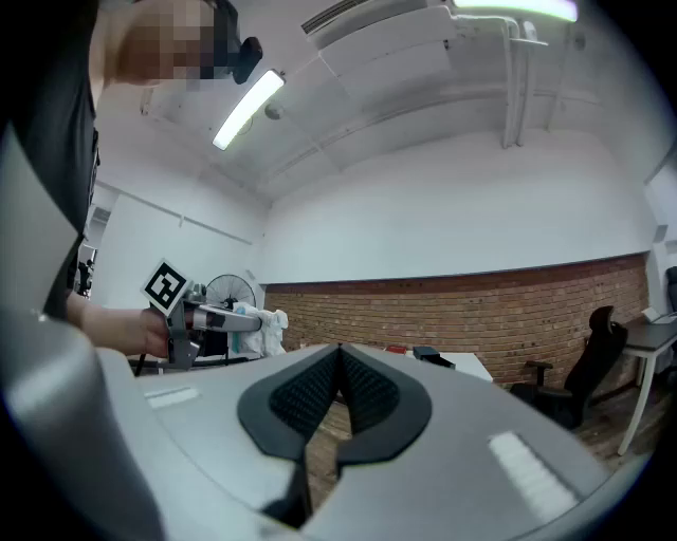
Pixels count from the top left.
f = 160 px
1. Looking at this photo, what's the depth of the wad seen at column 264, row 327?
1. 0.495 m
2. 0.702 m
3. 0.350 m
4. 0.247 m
4.
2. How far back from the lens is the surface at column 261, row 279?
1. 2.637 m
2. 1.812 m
1.
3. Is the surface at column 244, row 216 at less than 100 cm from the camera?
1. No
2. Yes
1.
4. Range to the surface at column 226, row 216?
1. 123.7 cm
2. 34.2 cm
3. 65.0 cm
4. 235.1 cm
4.
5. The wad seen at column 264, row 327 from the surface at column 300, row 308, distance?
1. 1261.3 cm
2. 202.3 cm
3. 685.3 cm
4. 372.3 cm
2.
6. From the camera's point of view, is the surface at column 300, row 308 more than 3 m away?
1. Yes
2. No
2.
